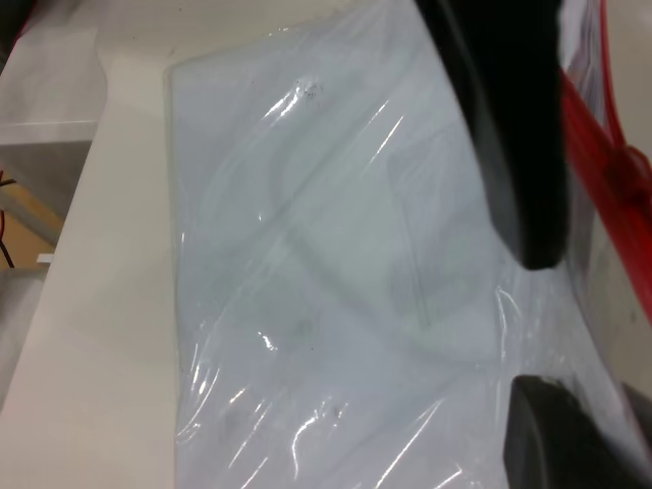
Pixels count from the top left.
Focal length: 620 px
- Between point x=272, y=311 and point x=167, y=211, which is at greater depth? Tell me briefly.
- Point x=167, y=211.
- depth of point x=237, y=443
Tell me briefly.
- Somewhere near 0.255 m.
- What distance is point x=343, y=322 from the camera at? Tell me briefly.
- That's 0.261 m.
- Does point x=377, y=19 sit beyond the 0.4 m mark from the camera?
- Nope.
